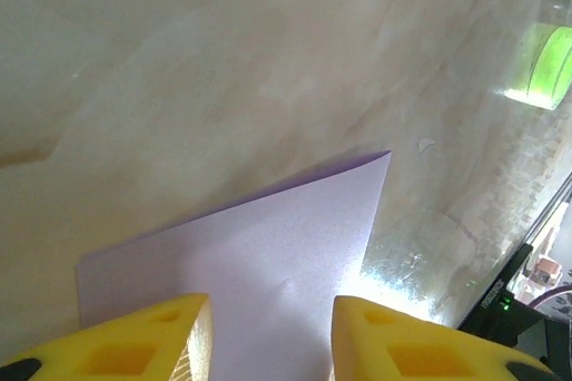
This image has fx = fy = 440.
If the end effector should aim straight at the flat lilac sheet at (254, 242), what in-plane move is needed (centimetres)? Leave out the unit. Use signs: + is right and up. [-0.5, 0.4]
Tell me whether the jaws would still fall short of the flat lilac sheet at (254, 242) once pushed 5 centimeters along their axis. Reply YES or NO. NO
